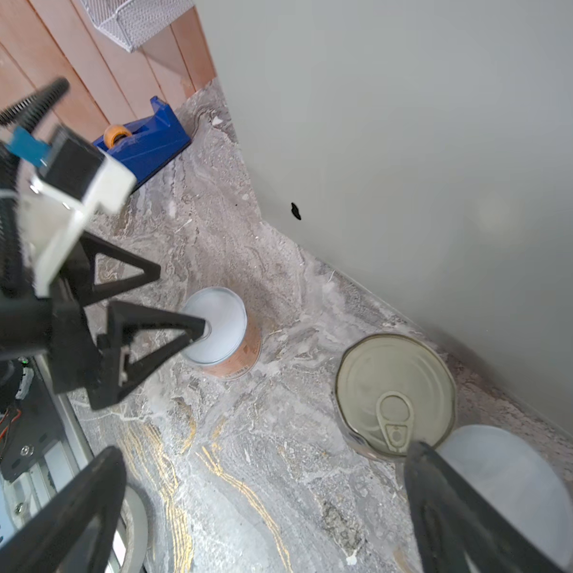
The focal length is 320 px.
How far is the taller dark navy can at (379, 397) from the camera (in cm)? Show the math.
Physical size ≈ 7.5 cm
Opposite edges: (336, 406), (455, 382)
Size in the image = sqrt((455 - 336)^2 + (406 - 382)^2) = 121 px
Distance = focal length * physical size / size in the image = 320 * 7.5 / 121 = 19.8 cm
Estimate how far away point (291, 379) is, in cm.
32.6
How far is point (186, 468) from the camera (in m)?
0.312
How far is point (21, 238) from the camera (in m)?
0.187
